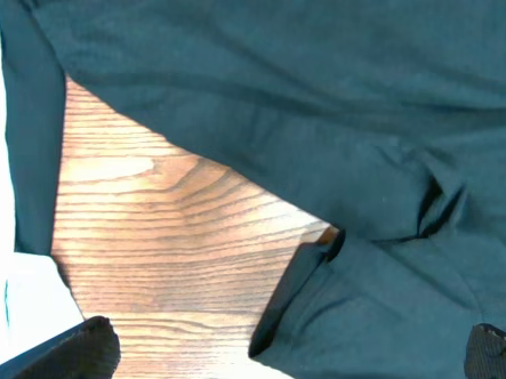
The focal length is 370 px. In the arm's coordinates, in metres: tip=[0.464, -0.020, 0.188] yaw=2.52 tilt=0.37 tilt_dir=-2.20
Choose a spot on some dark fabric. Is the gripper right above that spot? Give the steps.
Dark fabric: at (31, 69)
Where the gripper would land: (290, 230)
Error right in the image ~ -0.184 m
Error up in the image ~ 0.116 m
Image right, in the arm's axes = (cos(yaw), sin(yaw)) = (cos(2.52), sin(2.52)) = (-0.813, 0.582)
Image up, in the arm's axes = (-sin(yaw), cos(yaw)) = (-0.582, -0.813)
Move = error right * image right + error up * image up = -0.184 * (-0.813, 0.582) + 0.116 * (-0.582, -0.813) = (0.082, -0.201) m
Target = tip + move = (0.464, -0.020) + (0.082, -0.201) = (0.546, -0.221) m
Length of the move = sqrt(0.082**2 + (-0.201)**2) = 0.217 m
Lined up (within 0.02 m)? 0.217 >= 0.02, so no
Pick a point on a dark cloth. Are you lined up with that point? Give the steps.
Dark cloth: at (442, 120)
Where the gripper would land: (290, 230)
Error right in the image ~ 0.113 m
Error up in the image ~ 0.085 m
Image right, in the arm's axes = (cos(yaw), sin(yaw)) = (cos(2.52), sin(2.52)) = (-0.813, 0.582)
Image up, in the arm's axes = (-sin(yaw), cos(yaw)) = (-0.582, -0.813)
Move = error right * image right + error up * image up = 0.113 * (-0.813, 0.582) + 0.085 * (-0.582, -0.813) = (-0.141, -0.003) m
Target = tip + move = (0.464, -0.020) + (-0.141, -0.003) = (0.323, -0.023) m
Length of the move = sqrt((-0.141)**2 + (-0.003)**2) = 0.141 m
Lined up (within 0.02 m)? 0.141 >= 0.02, so no
